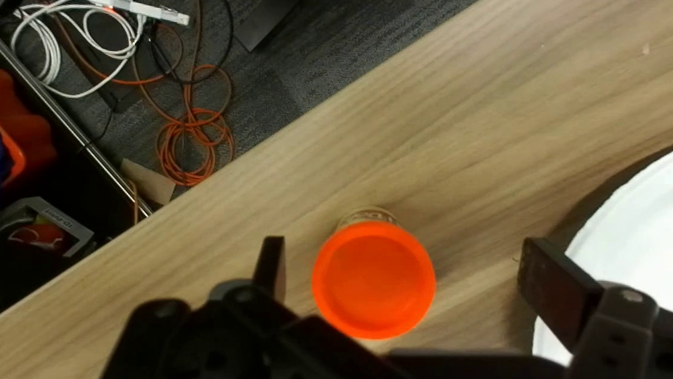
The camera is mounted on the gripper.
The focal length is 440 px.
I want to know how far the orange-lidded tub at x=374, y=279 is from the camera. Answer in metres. 0.185 metres
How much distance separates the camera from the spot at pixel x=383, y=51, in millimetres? 1242 millimetres
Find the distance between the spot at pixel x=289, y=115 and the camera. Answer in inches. 51.2 inches
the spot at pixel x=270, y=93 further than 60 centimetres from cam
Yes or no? Yes
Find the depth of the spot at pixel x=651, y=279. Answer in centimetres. 23.1 centimetres
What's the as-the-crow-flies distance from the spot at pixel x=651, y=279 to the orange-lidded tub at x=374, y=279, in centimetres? 15.2 centimetres
